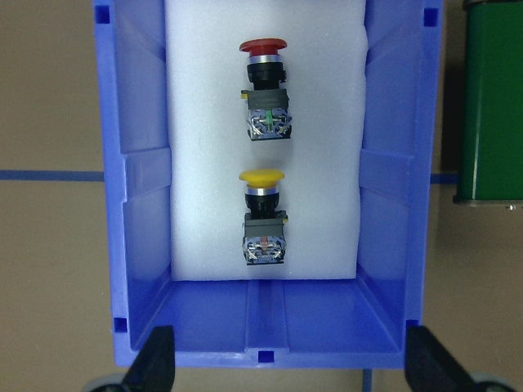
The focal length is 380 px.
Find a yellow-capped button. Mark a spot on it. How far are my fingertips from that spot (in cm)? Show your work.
Where the fingertips would meet: at (293, 333), depth ≈ 16.0 cm
Yellow-capped button: at (258, 177), depth ≈ 28.8 cm
Forward = object depth - fingertip depth = 28.8 - 16.0 = 12.8 cm
Right of the fingertips ≈ -1.6 cm
Down from the fingertips ≈ -7.3 cm
Total distance = √(forward² + right² + down²) = √(12.8² + (-1.6)² + (-7.3)²) = 14.8 cm
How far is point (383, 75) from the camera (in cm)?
26.7
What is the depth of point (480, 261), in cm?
35.6
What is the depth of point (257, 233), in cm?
29.1
